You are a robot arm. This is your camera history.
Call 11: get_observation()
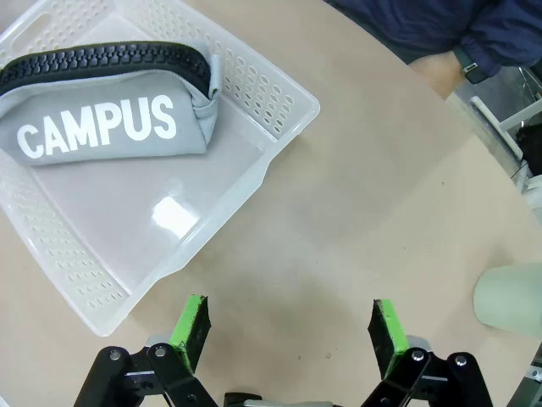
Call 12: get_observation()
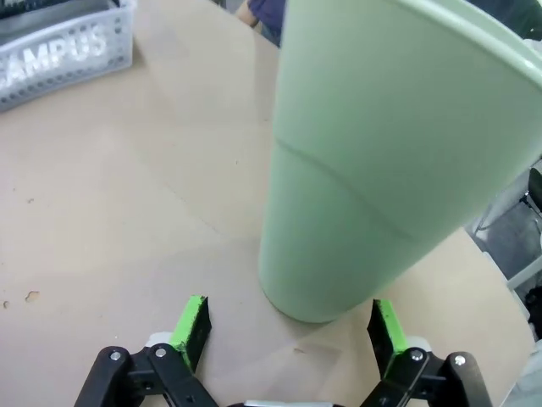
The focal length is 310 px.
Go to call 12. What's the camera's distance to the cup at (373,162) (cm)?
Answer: 6.3 cm, roughly.
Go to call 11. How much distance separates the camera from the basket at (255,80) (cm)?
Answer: The basket at (255,80) sits about 22.0 cm away.
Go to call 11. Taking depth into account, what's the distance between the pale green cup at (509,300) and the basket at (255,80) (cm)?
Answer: The distance is about 30.0 cm.
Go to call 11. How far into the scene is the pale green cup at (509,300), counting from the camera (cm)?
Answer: Looks like 21.7 cm.
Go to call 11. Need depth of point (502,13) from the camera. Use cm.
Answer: That's 20.9 cm.
